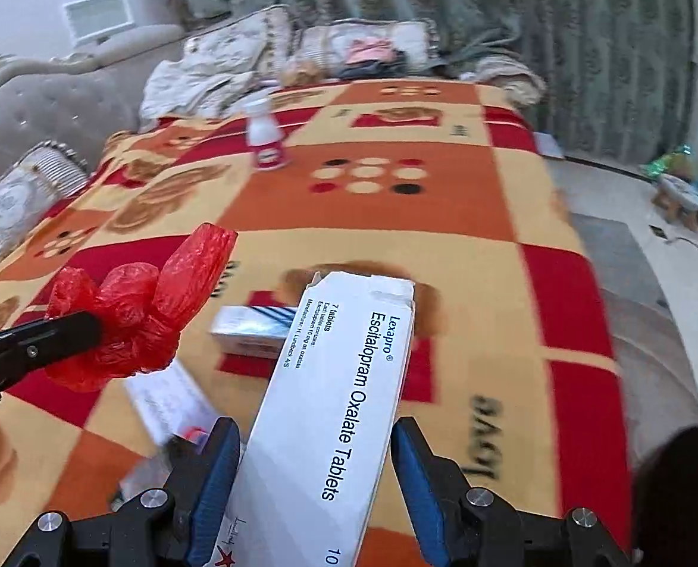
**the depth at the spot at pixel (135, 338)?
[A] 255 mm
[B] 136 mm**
[B] 136 mm

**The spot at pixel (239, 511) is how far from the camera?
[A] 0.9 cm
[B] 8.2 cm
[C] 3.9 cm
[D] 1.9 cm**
[B] 8.2 cm

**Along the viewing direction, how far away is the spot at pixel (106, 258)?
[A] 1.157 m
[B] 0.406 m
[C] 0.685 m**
[B] 0.406 m

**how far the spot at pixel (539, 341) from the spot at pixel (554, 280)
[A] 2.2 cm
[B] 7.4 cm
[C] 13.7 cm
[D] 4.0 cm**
[B] 7.4 cm

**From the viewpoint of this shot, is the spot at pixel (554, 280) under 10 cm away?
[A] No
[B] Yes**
[A] No

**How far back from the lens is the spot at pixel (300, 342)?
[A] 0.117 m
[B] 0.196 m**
[A] 0.117 m

